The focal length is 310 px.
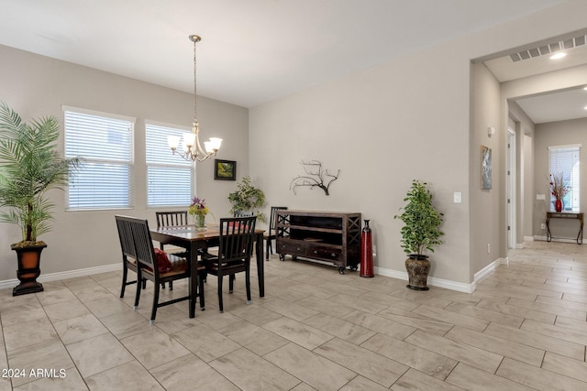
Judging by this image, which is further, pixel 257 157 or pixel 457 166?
pixel 257 157

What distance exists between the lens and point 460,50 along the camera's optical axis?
3.63 meters

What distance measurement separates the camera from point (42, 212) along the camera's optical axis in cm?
376

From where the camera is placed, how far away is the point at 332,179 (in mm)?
5059

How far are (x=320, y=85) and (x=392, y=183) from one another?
2.10 meters

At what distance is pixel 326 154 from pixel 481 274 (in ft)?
9.17

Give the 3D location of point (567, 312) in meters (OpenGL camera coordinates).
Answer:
(2.62, -1.12, -3.00)

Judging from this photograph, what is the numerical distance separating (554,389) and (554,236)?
7415 millimetres

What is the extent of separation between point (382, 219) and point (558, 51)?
2.83m

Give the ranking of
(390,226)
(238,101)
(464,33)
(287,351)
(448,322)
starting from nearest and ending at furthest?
1. (287,351)
2. (448,322)
3. (464,33)
4. (390,226)
5. (238,101)

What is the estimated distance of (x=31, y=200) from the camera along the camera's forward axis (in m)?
3.68

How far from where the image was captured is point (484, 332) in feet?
8.39

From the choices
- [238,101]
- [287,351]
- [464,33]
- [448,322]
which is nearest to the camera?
[287,351]

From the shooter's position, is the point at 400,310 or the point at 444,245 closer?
the point at 400,310

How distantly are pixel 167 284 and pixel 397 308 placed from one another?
2.79 metres

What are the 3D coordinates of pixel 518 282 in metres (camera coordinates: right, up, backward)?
(2.89, -1.12, -4.02)

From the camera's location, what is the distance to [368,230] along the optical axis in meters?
4.23

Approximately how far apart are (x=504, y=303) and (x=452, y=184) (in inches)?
53.9

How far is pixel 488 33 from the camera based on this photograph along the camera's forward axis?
11.2 ft

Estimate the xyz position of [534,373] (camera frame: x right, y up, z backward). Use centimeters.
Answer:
(153, -113, -199)

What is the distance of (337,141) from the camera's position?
4.97m

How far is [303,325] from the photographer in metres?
2.72

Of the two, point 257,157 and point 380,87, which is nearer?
point 380,87
